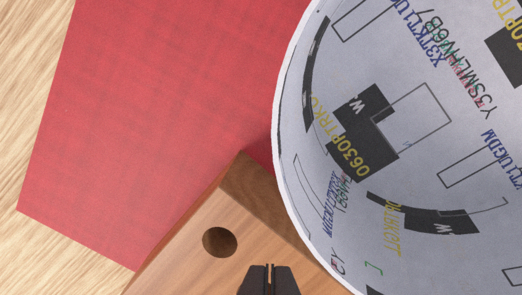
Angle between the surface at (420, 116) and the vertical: 90 deg
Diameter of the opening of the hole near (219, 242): 16 mm
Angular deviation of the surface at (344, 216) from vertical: 6 deg
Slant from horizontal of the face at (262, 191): 90 deg
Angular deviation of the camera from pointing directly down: 22 deg
